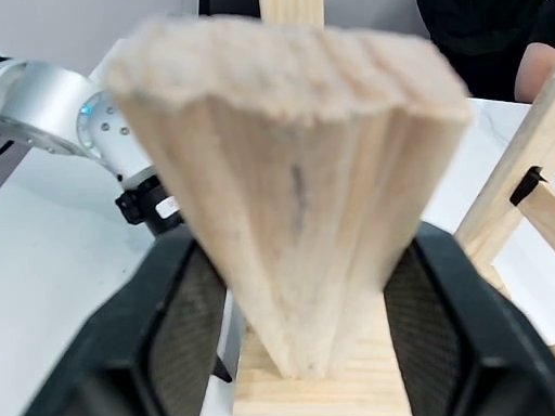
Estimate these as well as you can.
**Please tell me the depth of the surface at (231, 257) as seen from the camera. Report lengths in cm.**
7.0 cm

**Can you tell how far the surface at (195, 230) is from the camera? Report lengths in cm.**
6.6 cm

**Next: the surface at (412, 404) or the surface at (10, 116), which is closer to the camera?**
The surface at (412, 404)

